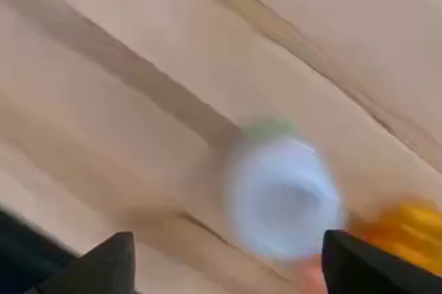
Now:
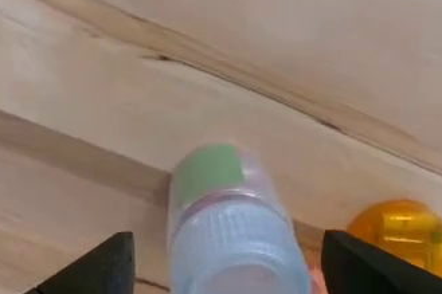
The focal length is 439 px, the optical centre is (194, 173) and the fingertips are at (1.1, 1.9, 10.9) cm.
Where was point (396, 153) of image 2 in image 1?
[428, 159]
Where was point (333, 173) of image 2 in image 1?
[373, 162]
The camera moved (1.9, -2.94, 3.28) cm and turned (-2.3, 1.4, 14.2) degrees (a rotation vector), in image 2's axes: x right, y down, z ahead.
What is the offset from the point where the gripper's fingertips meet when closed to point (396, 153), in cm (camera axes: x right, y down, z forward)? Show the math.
Same point in image 1: (428, 159)
Lens distortion: small
With the camera's turn undone = (428, 159) rotated by (2.3, -1.4, -14.2) degrees = (403, 87)
Disparity in y = 87 - 153 = -66 px
Pixels from centre = 87 - 173 = -86 px
Depth = (focal length · move down - pixels from centre · move ahead) / disparity = (439 · (-2.94) - (-86) · 3.28) / (-66) = (-1290.66 - (-282.08)) / (-66) = -1008.58 / (-66) = 15.3 cm
Right of the camera = (x - centre x) · depth / focal length = (396 - 194) · 15.3 / 439 = 7.0 cm
Down from the camera = (y - centre y) · depth / focal length = (153 - 173) · 15.3 / 439 = -0.7 cm
From the fingertips = (right, down, depth) - fingertips = (7.0, -0.7, 15.3) - (1.1, 1.9, 10.9) = (5.9, -2.6, 4.4) cm
Would closing now pinch that exact spot? no
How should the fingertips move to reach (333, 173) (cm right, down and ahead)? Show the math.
Same point in image 1: (373, 162)
Lens distortion: small
With the camera's turn undone = (373, 162) rotated by (2.3, -1.4, -14.2) degrees = (351, 103)
Disparity in y = 103 - 173 = -70 px
Pixels from centre = 103 - 173 = -70 px
Depth = (focal length · move down - pixels from centre · move ahead) / disparity = (439 · (-2.94) - (-70) · 3.28) / (-70) = (-1290.66 - (-229.6)) / (-70) = -1061.06 / (-70) = 15.2 cm
Right of the camera = (x - centre x) · depth / focal length = (333 - 194) · 15.2 / 439 = 4.8 cm
Down from the camera = (y - centre y) · depth / focal length = (173 - 173) · 15.2 / 439 = 0.0 cm
From the fingertips = (right, down, depth) - fingertips = (4.8, 0.0, 15.2) - (1.1, 1.9, 10.9) = (3.7, -1.9, 4.3) cm
Would closing now pinch that exact spot? no
